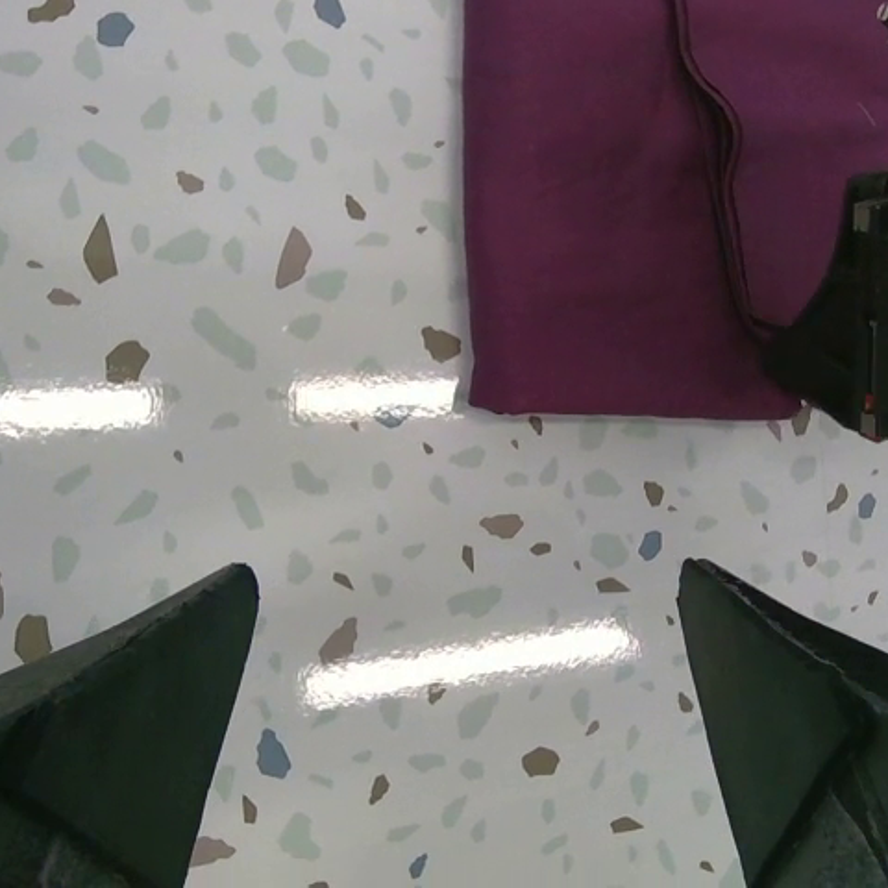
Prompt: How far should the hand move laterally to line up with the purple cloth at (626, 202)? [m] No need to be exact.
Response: right by 0.07m

